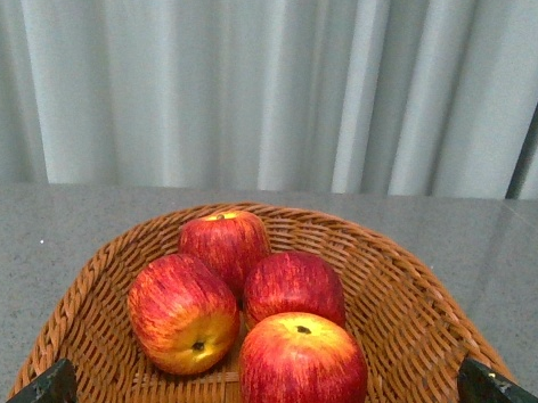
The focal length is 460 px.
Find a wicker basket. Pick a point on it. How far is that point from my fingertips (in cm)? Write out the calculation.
Where the fingertips would meet: at (258, 365), depth ≈ 10.2 cm
Wicker basket: at (99, 280), depth ≈ 30.3 cm
Forward = object depth − fingertip depth = 30.3 − 10.2 = 20.1 cm
Right of the fingertips ≈ -8.8 cm
Down from the fingertips ≈ -1.4 cm
Total distance = √(forward² + right² + down²) = √(20.1² + (-8.8)² + (-1.4)²) = 22.0 cm
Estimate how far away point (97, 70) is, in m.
0.592
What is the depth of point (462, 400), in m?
0.093
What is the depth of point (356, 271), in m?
0.360
